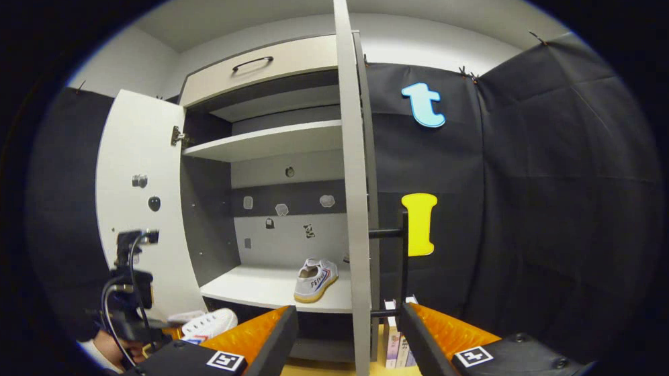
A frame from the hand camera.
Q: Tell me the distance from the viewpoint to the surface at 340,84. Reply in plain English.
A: The camera depth at the surface at 340,84 is 167 mm.
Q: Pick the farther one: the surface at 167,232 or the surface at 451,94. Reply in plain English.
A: Depth comparison of the surface at 167,232 and the surface at 451,94: the farther is the surface at 451,94.
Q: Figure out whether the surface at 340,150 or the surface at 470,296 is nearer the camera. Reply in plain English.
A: From the camera's viewpoint, the closer of the surface at 470,296 and the surface at 340,150 is the surface at 340,150.
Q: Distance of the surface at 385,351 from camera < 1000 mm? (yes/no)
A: yes
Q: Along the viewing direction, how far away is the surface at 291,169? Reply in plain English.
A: From where the picture was taken, the surface at 291,169 is about 734 mm away.
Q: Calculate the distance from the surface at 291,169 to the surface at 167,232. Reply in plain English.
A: The Euclidean distance from the surface at 291,169 to the surface at 167,232 measures 461 mm.
